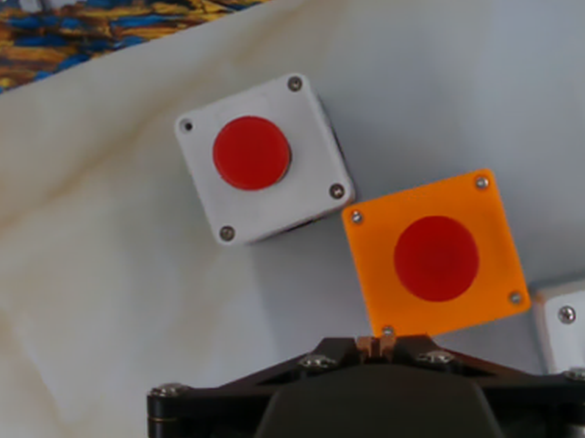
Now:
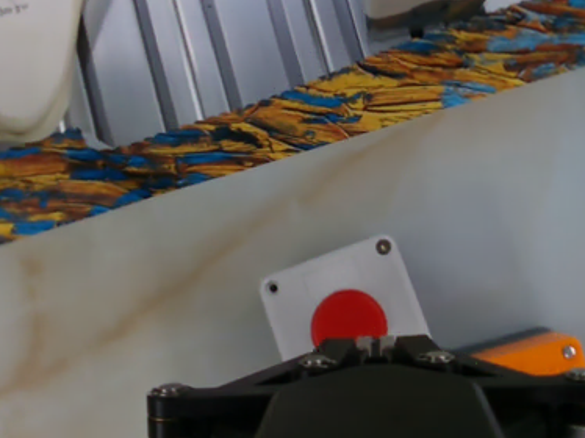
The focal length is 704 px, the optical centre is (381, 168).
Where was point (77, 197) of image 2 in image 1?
[22, 64]
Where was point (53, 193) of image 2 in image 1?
[0, 60]
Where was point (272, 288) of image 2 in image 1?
[188, 126]
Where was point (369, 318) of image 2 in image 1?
[271, 145]
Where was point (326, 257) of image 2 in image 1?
[236, 94]
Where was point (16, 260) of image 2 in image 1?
out of view
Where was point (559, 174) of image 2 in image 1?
[492, 22]
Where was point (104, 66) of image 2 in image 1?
out of view
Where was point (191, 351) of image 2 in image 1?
[134, 205]
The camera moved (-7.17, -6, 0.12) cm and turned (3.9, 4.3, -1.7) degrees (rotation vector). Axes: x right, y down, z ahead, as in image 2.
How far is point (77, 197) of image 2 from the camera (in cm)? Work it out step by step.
Same point in image 1: (22, 64)
Lens distortion: small
Corrected for the turn = (22, 64) rotated by (-3.9, -4.3, 1.7) degrees = (-41, 97)
Shift in x = -41 - 77 = -118 px
Pixels from centre = -41 - 381 = -422 px
Depth = (focal length * move right - pixels from centre * move ahead) / shift = (704 * (-7.17) - (-422) * 0.12) / (-118) = (-5047.68 - (-50.64)) / (-118) = -4997.04 / (-118) = 42.3 cm
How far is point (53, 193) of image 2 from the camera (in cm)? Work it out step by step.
Same point in image 1: (0, 60)
Lens distortion: small
Corrected for the turn = (0, 60) rotated by (-3.9, -4.3, 1.7) degrees = (-65, 92)
Shift in x = -65 - 53 = -118 px
Pixels from centre = -65 - 381 = -446 px
Depth = (focal length * move right - pixels from centre * move ahead) / shift = (704 * (-7.17) - (-446) * 0.12) / (-118) = (-5047.68 - (-53.52)) / (-118) = -4994.16 / (-118) = 42.3 cm
